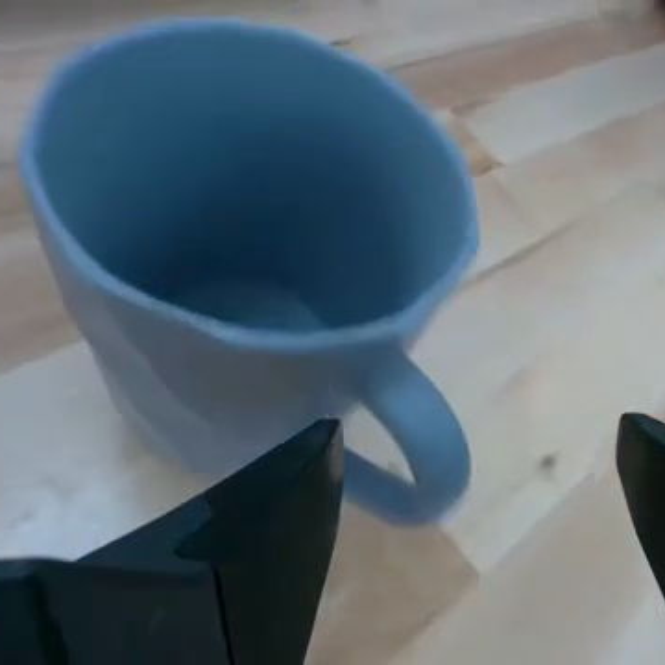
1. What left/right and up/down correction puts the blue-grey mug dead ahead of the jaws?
2.3 inches left, 1.6 inches up
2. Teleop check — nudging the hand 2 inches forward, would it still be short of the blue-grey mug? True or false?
true
